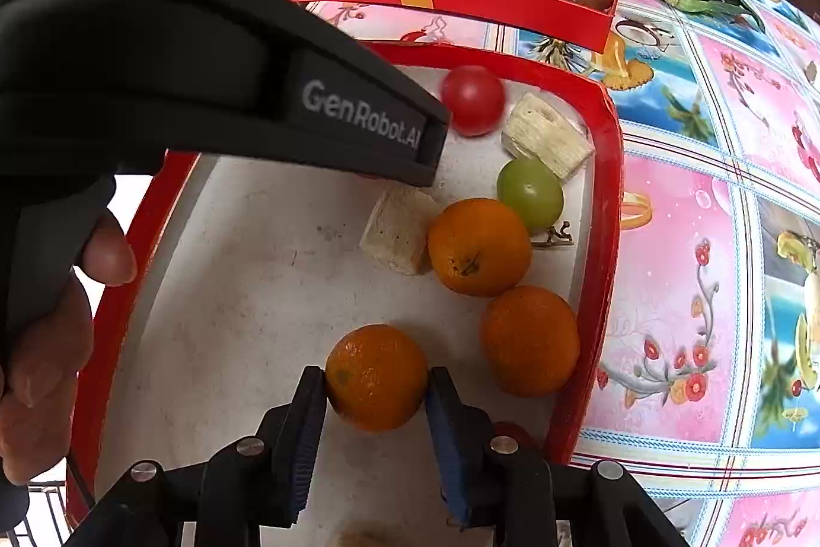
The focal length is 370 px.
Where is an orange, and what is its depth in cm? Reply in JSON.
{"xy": [376, 377], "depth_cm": 10.8}
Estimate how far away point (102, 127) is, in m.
0.03
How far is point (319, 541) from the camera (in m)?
0.12
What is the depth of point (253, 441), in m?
0.08
